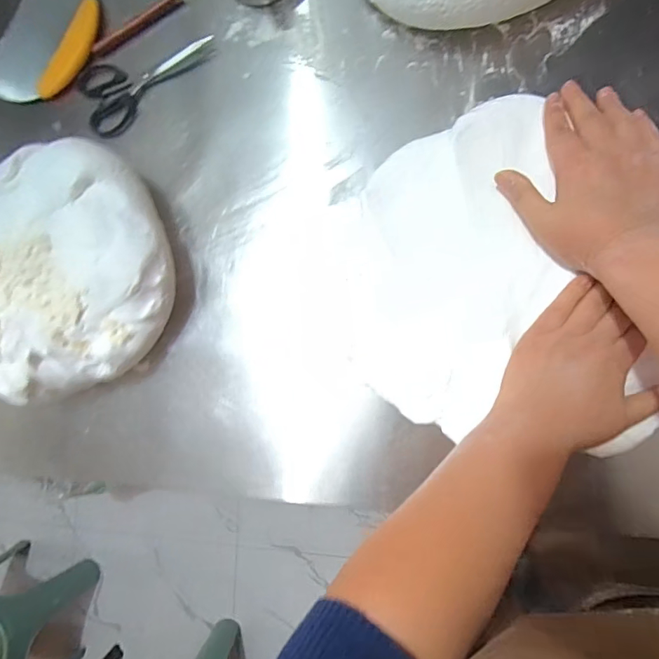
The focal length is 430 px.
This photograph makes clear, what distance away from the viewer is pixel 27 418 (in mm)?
1063

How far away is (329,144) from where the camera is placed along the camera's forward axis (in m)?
0.412

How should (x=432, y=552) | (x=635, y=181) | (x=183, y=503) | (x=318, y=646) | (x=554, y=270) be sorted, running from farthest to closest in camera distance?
(x=183, y=503)
(x=554, y=270)
(x=635, y=181)
(x=432, y=552)
(x=318, y=646)

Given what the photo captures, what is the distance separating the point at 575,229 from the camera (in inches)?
12.41

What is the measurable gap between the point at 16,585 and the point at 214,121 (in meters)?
1.654

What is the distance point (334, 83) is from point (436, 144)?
12.3 cm

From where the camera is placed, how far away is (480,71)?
0.392 meters

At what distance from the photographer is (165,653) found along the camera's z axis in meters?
1.282

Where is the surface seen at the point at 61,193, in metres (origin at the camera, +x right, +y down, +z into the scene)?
(-0.230, -0.116, 0.369)

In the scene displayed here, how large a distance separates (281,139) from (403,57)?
0.136 meters

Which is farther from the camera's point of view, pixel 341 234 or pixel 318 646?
pixel 341 234

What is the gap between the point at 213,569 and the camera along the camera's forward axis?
125.5 cm

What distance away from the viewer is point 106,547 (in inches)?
51.13

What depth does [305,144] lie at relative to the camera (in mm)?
416

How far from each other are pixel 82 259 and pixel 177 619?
130.7 cm

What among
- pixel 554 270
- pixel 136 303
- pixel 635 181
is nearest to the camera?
pixel 635 181

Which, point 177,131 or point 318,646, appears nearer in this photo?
point 318,646

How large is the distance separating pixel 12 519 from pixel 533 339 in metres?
1.601

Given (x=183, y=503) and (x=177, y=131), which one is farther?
(x=183, y=503)

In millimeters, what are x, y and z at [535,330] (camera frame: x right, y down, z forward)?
(163, 1, 340)

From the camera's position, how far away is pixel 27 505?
129.7 cm

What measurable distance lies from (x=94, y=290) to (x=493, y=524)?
0.358 meters

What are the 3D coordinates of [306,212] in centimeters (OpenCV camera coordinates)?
(-2.3, -11.4, 41.7)
